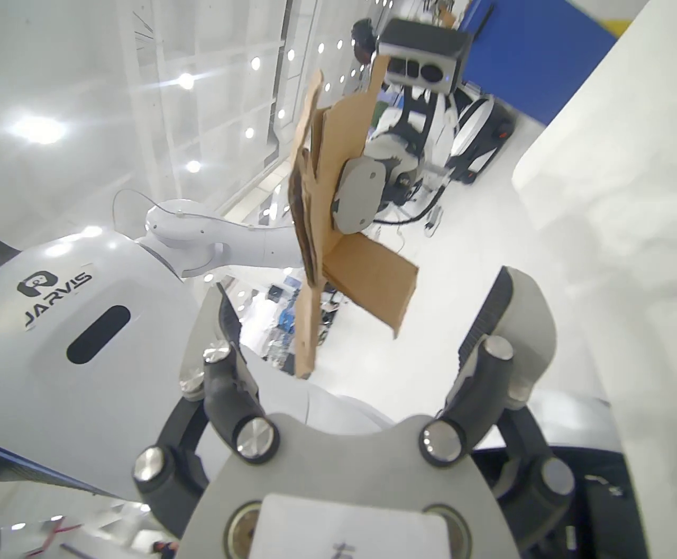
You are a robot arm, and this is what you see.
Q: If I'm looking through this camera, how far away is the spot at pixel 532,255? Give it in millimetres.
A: I'd say 1292 millimetres.
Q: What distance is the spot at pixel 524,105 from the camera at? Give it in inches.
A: Close to 44.8 inches.
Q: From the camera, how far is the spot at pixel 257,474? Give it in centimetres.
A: I'd say 5.1 centimetres.
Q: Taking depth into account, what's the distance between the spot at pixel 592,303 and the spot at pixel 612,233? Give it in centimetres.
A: Best guess: 8.3 centimetres.
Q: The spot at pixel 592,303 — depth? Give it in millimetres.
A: 260 millimetres.
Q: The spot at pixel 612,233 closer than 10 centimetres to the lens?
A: No
